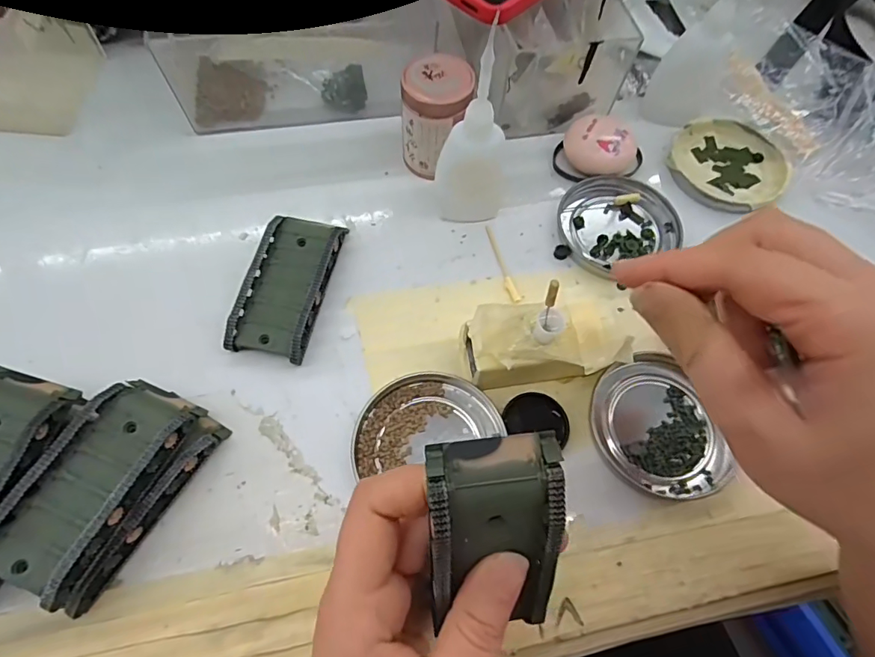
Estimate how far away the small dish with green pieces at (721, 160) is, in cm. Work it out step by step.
Opposite edges: (666, 165), (790, 165)
Physical size ≈ 8.8 cm
Size in pixels = 790 - 666 = 124 px
Focal length ≈ 500 px
Depth = focal length × physical size / size in pixels = 500 × 8.8 / 124 = 35.5 cm
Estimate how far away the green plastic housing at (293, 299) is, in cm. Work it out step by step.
Opposite edges: (307, 220), (261, 351)
Physical size ≈ 8.3 cm
Size in pixels = √((307 - 261)² + (351 - 220)²) = 139 px
Depth = focal length × physical size / size in pixels = 500 × 8.3 / 139 = 29.9 cm
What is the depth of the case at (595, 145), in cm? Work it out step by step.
Opposite edges: (563, 145), (636, 145)
Physical size ≈ 5.1 cm
Size in pixels = 636 - 563 = 73 px
Depth = focal length × physical size / size in pixels = 500 × 5.1 / 73 = 34.9 cm
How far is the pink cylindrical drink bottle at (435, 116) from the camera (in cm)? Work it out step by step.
Opposite edges: (460, 58), (407, 168)
Physical size ≈ 8.0 cm
Size in pixels = √((460 - 407)² + (168 - 58)²) = 122 px
Depth = focal length × physical size / size in pixels = 500 × 8.0 / 122 = 32.8 cm
